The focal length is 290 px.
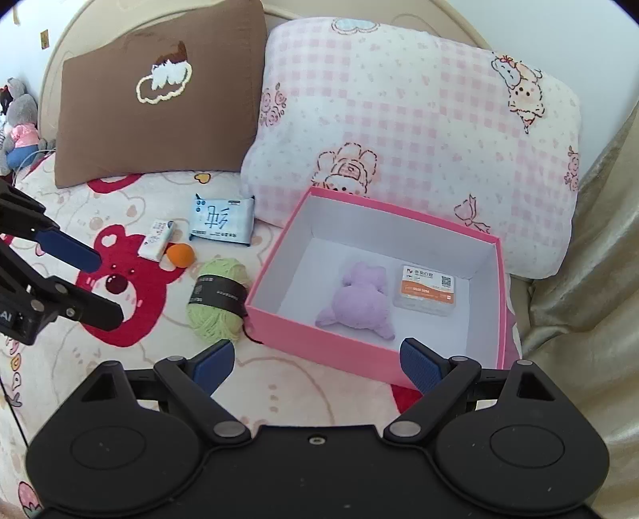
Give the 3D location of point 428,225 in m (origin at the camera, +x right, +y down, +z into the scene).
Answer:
(0.155, -0.070, 0.383)

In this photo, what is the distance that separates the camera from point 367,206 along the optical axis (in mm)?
396

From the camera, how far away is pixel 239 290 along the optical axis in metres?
0.376

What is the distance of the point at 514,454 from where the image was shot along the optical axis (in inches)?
1.61

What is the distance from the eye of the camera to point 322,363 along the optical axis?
0.363m

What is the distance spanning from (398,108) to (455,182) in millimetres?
144

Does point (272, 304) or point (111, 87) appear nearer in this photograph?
point (272, 304)

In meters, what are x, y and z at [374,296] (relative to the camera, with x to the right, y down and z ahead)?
(0.077, 0.026, 0.384)

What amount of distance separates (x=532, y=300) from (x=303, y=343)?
0.702 meters

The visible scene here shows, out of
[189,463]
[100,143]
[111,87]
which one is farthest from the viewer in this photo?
[100,143]

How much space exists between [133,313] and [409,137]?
0.509 meters

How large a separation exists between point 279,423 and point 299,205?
0.908ft

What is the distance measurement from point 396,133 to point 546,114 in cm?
27.4

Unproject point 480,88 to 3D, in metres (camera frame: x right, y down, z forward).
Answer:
(0.253, -0.291, 0.338)

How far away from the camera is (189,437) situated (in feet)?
0.167

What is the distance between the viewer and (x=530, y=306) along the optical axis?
0.664 metres

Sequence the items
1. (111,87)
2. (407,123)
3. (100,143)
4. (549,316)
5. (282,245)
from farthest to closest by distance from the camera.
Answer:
(549,316) > (100,143) > (111,87) > (407,123) > (282,245)

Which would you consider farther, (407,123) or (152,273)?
(152,273)

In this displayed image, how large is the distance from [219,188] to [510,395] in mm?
577

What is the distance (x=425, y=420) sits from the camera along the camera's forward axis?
2.22 inches

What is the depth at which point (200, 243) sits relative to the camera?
48.2cm

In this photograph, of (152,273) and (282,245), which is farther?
(152,273)

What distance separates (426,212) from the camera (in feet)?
1.410
